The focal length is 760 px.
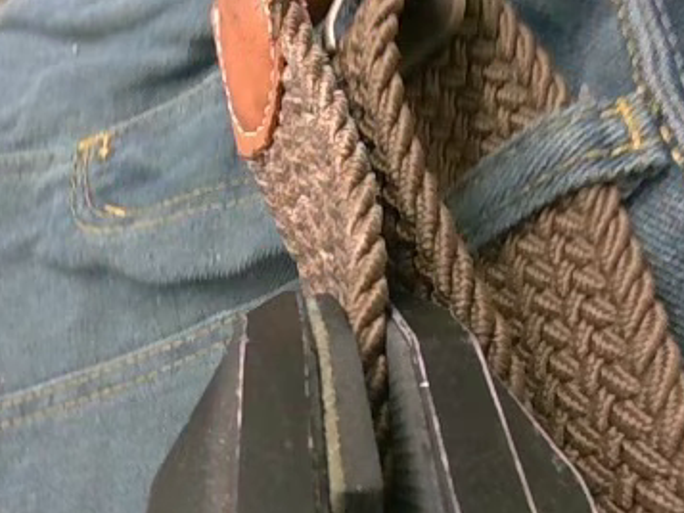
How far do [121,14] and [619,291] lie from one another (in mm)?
214

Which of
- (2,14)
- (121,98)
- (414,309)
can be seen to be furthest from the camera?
(2,14)

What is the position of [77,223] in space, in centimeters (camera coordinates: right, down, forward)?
(-8.4, -1.1, 23.5)

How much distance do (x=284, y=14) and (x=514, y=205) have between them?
0.04m

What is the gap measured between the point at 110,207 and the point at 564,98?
15.3 centimetres

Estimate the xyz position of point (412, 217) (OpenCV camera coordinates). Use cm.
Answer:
(0.8, -0.5, 9.3)

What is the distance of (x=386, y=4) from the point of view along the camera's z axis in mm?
102

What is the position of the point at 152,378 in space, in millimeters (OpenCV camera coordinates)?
(-51, 33, 200)

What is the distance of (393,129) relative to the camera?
97mm

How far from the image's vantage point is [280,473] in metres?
0.06

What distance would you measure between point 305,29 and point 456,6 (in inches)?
0.84

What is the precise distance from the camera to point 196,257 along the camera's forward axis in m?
0.20

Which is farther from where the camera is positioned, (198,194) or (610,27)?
(198,194)

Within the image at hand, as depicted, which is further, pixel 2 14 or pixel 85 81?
pixel 2 14

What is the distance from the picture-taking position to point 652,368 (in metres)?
0.10

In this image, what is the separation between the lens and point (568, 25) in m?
0.14

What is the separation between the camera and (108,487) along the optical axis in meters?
0.20

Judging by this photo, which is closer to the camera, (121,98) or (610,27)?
(610,27)

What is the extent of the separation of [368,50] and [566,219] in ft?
0.12

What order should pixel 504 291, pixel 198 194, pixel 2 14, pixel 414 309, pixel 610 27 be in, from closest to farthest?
pixel 414 309 < pixel 504 291 < pixel 610 27 < pixel 198 194 < pixel 2 14

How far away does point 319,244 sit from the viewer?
0.10 meters

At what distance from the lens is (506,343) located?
92 millimetres

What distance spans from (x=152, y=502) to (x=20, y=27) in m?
0.29
